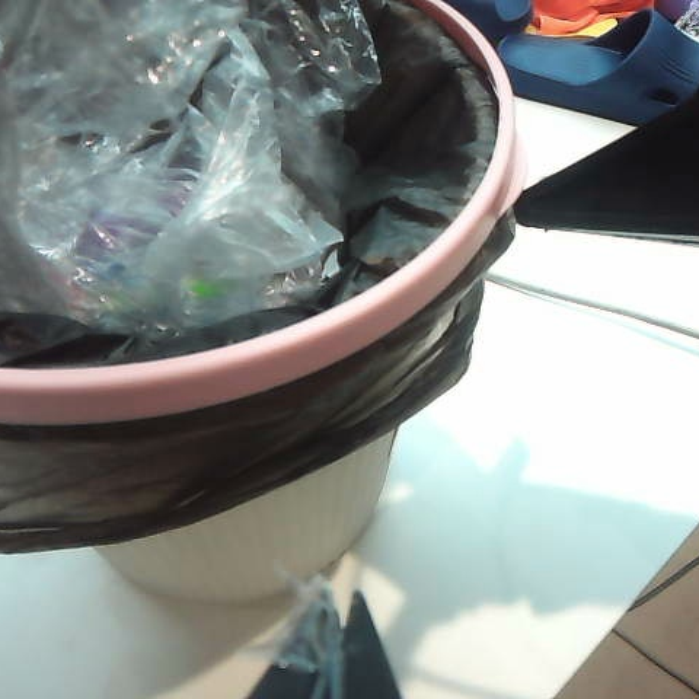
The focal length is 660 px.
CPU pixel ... CPU not found
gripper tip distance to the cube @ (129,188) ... no cube in this image
